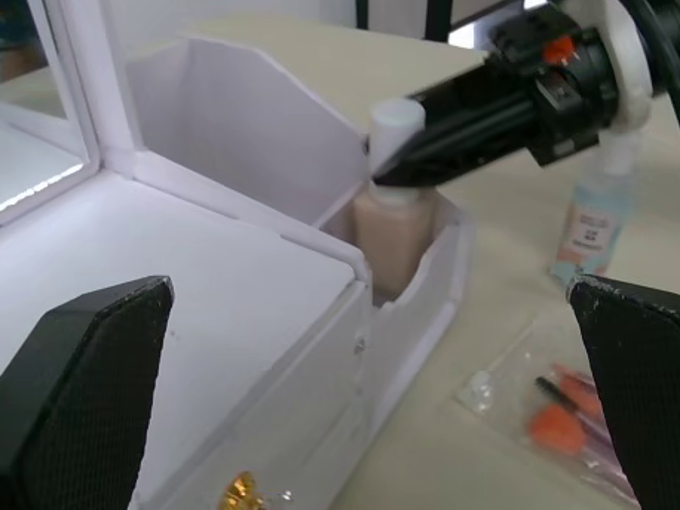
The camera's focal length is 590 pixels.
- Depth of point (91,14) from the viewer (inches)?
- 8.1 inches
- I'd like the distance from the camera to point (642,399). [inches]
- 3.2 inches
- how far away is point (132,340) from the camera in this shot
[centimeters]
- 8.1 centimeters
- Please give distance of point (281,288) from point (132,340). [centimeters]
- 10.6 centimeters
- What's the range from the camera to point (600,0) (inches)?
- 9.0 inches
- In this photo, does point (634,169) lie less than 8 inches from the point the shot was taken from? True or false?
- false
